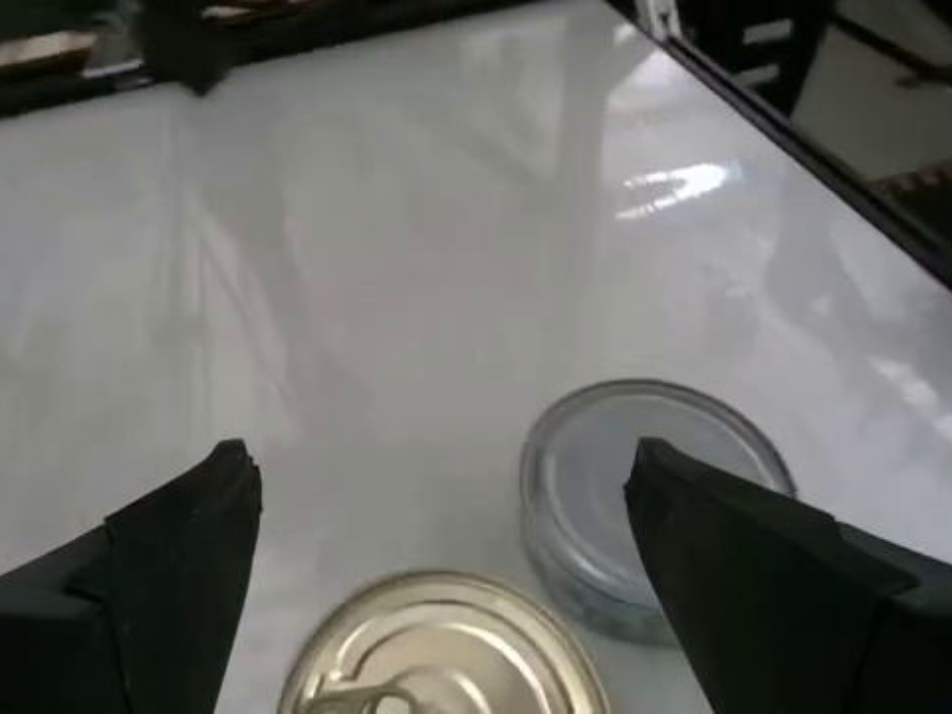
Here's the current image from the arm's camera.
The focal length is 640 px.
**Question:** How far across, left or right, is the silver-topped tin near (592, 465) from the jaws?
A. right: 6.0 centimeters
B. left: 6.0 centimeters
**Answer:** A

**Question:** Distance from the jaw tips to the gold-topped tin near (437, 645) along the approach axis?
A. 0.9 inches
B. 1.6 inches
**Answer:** B

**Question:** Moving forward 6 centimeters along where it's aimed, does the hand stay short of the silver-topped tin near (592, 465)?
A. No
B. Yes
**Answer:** B

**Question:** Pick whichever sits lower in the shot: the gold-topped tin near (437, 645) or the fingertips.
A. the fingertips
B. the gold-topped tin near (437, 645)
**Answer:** B

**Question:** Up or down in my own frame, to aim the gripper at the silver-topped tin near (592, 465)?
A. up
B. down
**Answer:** B

